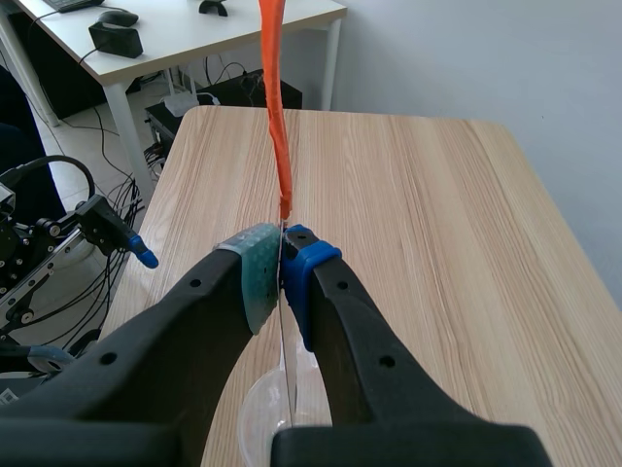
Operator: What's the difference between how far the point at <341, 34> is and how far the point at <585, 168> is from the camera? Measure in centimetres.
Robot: That's about 40cm.
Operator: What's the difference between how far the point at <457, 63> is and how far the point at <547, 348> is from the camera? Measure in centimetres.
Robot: That's about 56cm.
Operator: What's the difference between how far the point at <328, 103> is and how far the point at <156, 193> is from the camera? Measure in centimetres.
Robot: That's about 80cm.
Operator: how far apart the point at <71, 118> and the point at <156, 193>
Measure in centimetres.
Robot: Approximately 165cm.
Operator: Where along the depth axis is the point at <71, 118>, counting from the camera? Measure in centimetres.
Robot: I'd say 181cm.
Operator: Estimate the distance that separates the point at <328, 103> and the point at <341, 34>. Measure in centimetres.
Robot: Estimated: 23cm.
